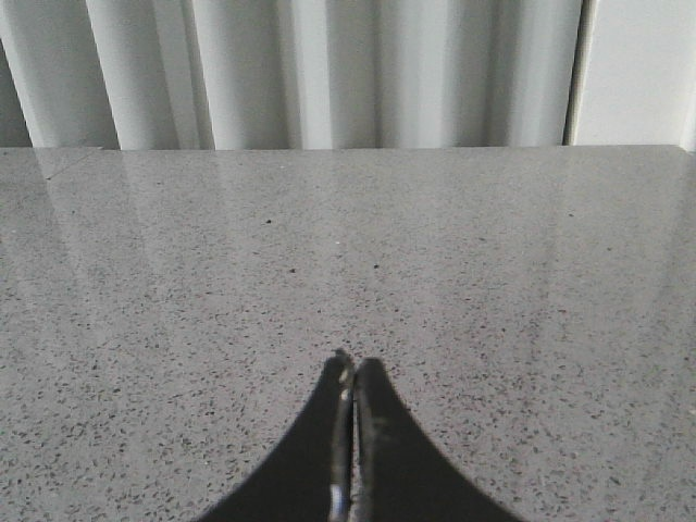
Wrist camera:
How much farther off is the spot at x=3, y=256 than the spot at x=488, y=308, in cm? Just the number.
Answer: 8.7
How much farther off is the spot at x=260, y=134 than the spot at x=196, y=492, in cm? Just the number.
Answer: 42.9
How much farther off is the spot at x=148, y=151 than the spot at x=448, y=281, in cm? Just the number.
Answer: 28.8
